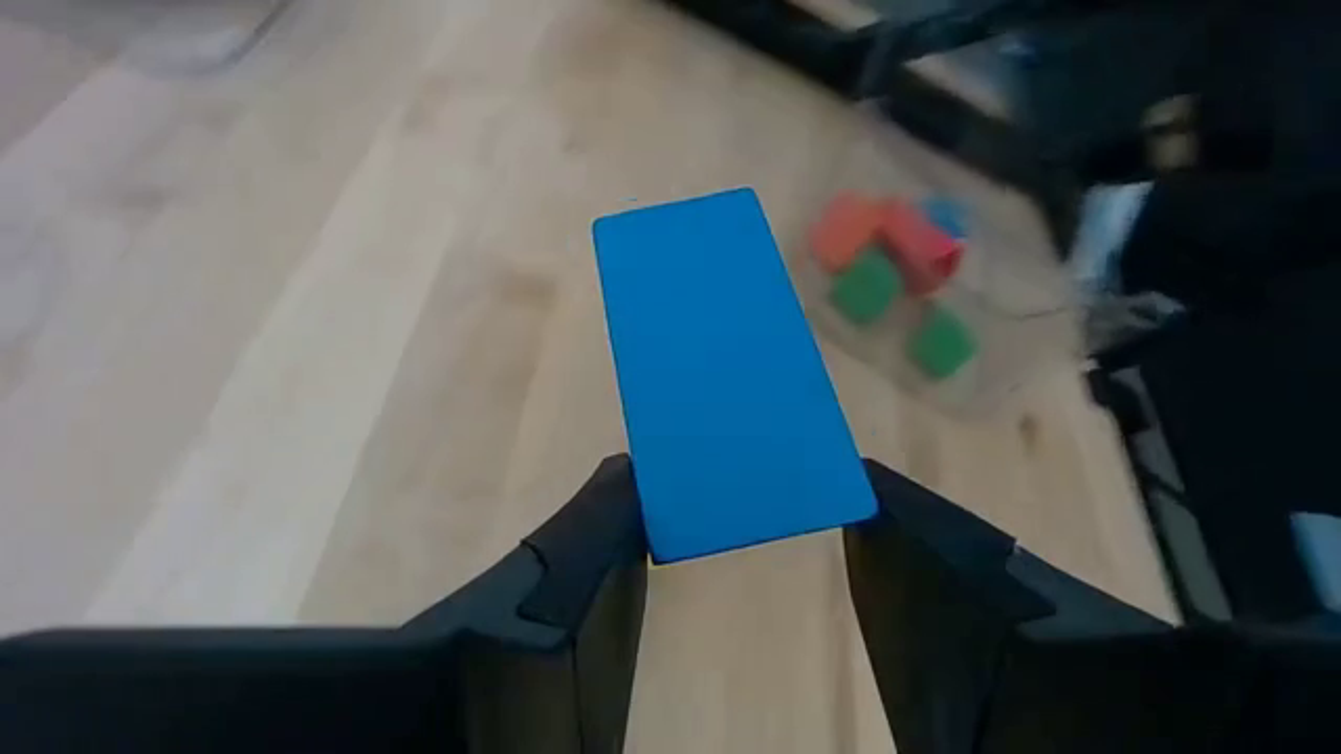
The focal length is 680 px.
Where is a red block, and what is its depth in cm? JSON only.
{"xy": [929, 252], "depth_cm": 40.3}
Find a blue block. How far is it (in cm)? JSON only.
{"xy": [742, 449], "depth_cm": 9.2}
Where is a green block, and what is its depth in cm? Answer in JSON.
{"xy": [868, 283], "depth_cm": 38.2}
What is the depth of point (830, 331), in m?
0.368
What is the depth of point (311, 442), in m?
0.221
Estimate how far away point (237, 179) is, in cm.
25.9
